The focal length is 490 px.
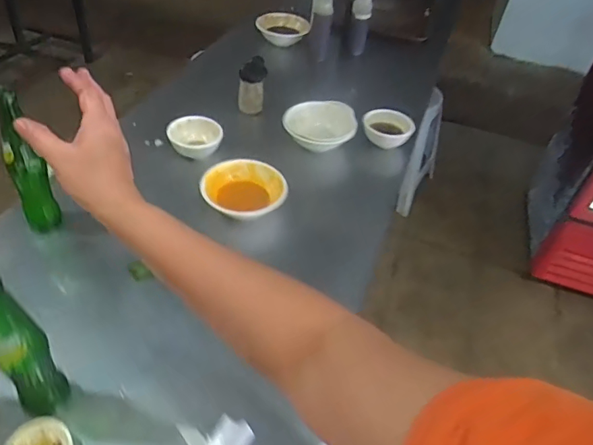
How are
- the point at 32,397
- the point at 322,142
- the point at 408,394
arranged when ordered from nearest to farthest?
the point at 408,394 → the point at 32,397 → the point at 322,142

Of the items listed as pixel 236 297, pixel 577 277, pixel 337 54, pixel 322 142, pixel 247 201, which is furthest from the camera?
pixel 577 277

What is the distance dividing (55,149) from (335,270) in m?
0.60

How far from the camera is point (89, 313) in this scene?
2.278 feet

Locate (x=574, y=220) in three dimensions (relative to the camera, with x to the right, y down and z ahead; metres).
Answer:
(0.977, -0.008, 1.733)

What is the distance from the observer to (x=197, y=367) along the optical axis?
640 mm

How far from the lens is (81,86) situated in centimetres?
43.9

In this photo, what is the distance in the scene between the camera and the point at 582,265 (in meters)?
1.89

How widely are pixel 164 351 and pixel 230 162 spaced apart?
377 mm

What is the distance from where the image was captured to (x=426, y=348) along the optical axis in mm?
1615

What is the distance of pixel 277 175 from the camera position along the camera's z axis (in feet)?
2.90

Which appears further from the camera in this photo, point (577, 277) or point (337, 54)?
point (577, 277)

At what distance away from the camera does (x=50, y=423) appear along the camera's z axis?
1.840ft

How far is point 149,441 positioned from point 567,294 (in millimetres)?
1884

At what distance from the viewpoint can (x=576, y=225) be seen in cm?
174.4

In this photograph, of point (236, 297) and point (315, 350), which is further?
point (236, 297)

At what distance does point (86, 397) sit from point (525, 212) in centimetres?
193.7

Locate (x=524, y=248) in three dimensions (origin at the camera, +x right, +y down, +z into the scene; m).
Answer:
(0.939, 0.107, 2.026)

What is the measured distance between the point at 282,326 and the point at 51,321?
1.519 feet

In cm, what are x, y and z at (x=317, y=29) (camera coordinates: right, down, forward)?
(5.5, -50.9, 128.8)

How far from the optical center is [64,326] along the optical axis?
26.48 inches

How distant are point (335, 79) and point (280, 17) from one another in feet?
0.76

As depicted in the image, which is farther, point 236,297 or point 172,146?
point 172,146
